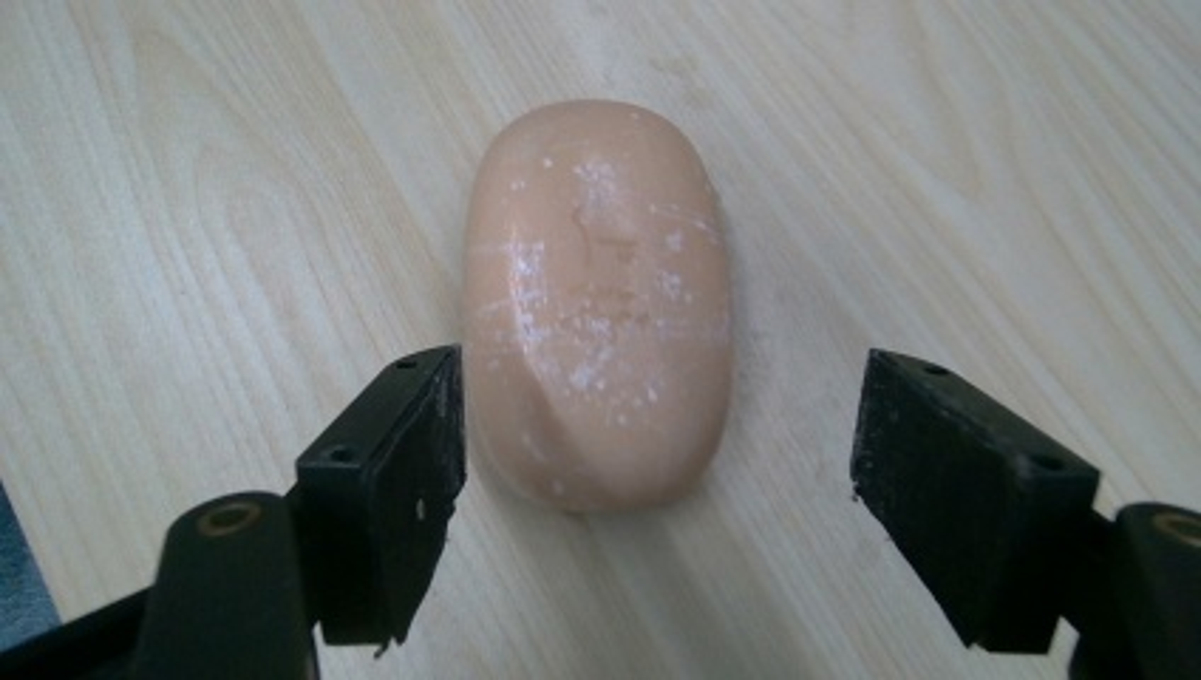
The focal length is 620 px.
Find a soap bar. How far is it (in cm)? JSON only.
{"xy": [599, 347], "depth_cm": 12.2}
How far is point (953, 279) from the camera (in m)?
0.159
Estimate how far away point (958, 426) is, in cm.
7.4
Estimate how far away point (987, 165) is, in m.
0.165
